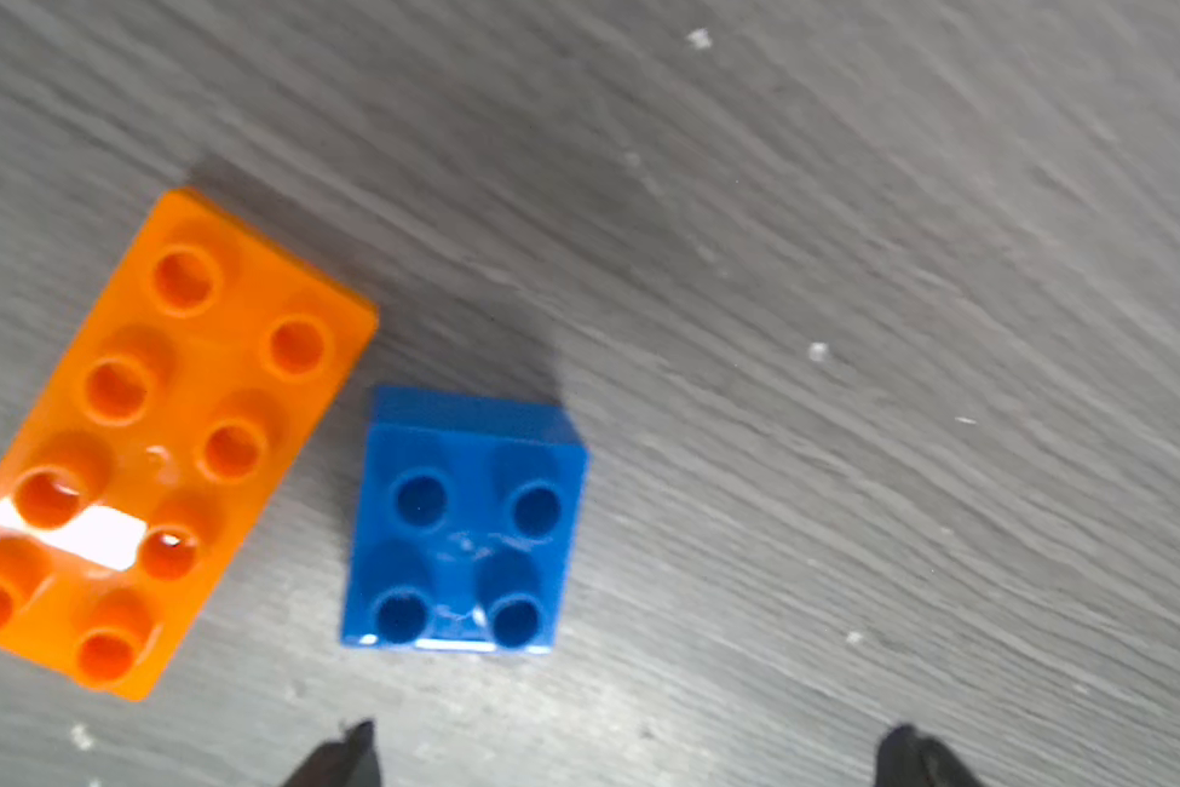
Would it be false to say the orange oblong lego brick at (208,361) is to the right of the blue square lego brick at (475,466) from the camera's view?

Yes.

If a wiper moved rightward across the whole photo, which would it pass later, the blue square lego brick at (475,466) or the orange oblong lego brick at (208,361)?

The blue square lego brick.

